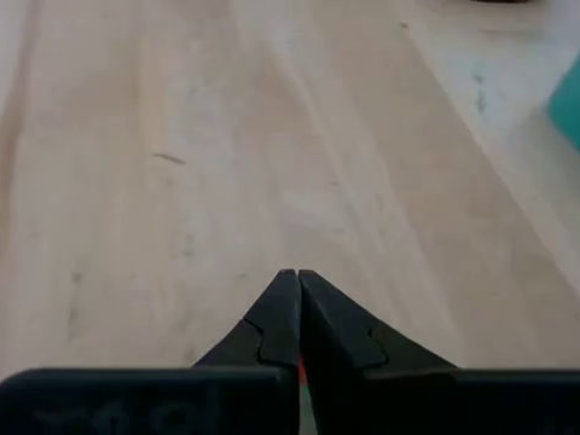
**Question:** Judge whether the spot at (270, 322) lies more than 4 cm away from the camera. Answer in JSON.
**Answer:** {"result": true}

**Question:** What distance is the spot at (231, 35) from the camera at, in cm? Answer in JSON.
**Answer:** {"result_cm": 18.5}

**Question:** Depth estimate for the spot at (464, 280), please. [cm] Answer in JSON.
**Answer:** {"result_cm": 13.6}

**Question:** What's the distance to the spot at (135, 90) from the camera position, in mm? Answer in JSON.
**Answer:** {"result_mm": 157}

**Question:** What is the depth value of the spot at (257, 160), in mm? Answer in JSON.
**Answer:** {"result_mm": 148}

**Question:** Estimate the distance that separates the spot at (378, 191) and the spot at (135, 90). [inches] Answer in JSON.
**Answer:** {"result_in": 4.2}

